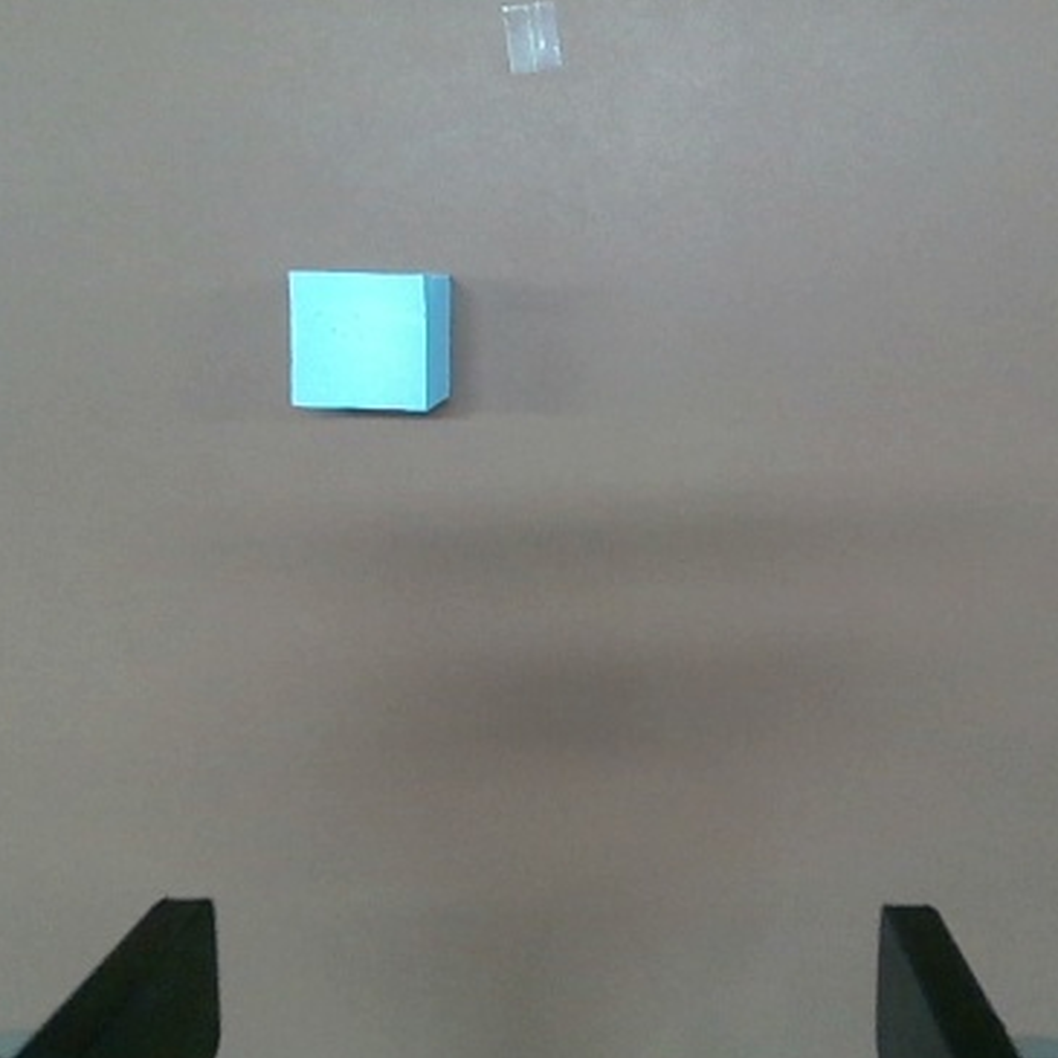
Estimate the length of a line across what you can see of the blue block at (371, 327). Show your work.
True span ≈ 6.1 cm
Opposite edges: (371, 273), (371, 410)
Span in the image = 410 - 273 = 137 px
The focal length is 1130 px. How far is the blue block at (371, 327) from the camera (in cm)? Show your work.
Distance = focal length × true span / span in the image = 1130 × 6.1 / 137 = 50.3 cm
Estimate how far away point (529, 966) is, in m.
0.628
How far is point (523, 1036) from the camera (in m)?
0.638
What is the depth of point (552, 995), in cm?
63.2
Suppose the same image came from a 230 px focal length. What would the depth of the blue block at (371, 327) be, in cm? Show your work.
Distance = focal length × true span / span in the image = 230 × 6.1 / 137 = 10.2 cm
